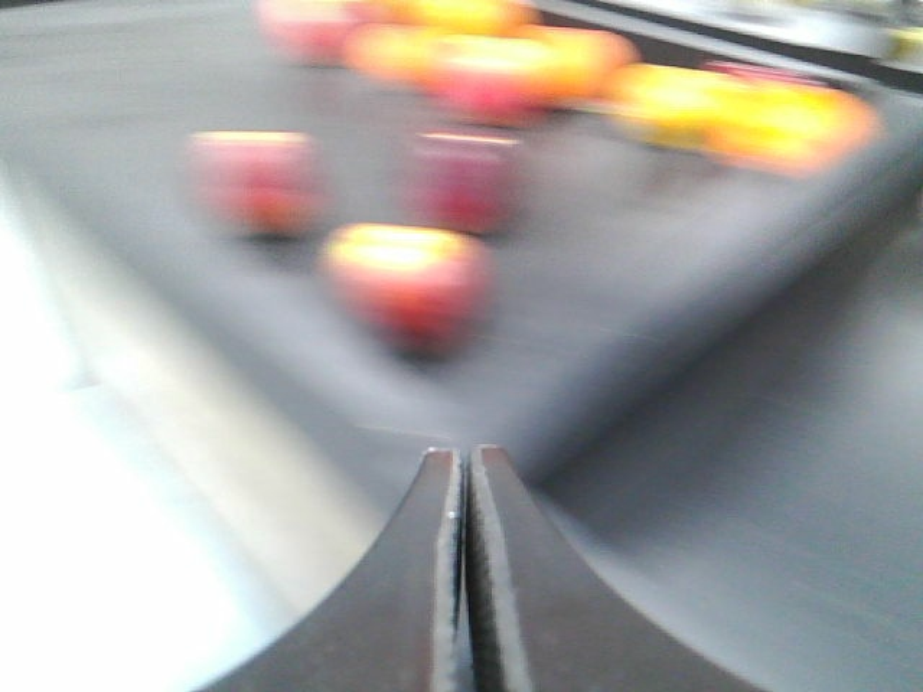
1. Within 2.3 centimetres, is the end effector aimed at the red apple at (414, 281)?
no
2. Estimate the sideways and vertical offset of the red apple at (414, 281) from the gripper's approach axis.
left 2.1 centimetres, down 4.6 centimetres
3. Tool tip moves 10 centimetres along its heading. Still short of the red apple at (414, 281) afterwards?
yes
